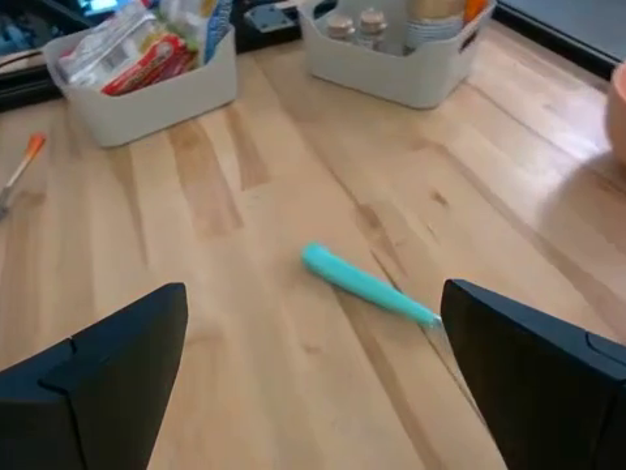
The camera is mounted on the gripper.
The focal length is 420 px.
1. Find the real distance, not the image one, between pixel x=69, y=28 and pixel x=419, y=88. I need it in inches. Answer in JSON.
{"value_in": 16.5}
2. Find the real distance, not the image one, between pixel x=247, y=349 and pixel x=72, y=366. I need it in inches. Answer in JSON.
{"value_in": 9.6}
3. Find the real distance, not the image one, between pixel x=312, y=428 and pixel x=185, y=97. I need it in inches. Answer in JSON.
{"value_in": 14.6}
